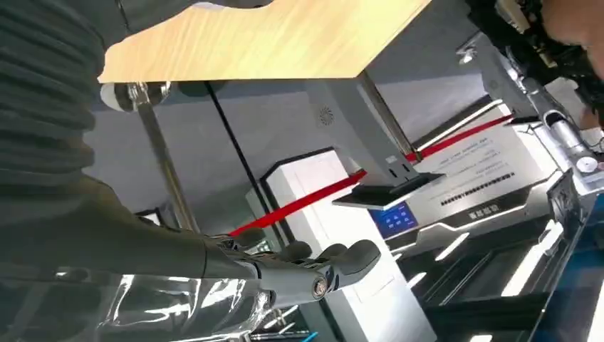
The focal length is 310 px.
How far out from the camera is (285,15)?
1.260 ft

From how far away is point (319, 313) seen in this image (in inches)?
156.02

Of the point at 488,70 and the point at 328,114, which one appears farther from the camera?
the point at 488,70

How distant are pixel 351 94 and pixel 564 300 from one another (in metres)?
3.08

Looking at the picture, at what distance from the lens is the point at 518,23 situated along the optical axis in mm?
1873

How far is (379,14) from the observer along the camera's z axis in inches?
19.25

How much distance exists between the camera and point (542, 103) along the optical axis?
1.76 metres

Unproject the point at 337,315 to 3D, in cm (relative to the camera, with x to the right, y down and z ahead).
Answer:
(40.7, 170.0, 366.5)

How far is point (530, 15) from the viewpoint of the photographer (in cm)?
179.5

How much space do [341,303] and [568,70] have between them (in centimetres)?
294.6

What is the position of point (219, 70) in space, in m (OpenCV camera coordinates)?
(-0.115, -0.141, 0.419)

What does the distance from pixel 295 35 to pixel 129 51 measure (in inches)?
8.52

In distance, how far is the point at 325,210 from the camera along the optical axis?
3.80 meters

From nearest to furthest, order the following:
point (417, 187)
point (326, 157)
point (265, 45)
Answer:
1. point (265, 45)
2. point (417, 187)
3. point (326, 157)

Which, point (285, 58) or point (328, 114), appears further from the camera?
point (328, 114)

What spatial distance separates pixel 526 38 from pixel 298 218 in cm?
277.1

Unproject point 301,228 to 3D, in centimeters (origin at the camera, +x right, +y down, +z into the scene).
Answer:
(-1.9, 67.2, 379.6)

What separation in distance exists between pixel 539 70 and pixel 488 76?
1476 millimetres

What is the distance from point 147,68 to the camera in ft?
1.16

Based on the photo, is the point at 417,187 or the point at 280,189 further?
the point at 280,189

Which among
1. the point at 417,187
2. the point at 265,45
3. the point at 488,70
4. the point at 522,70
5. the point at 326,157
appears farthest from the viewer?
the point at 326,157

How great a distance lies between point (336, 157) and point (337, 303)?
1.83 m

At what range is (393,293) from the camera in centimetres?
371.3
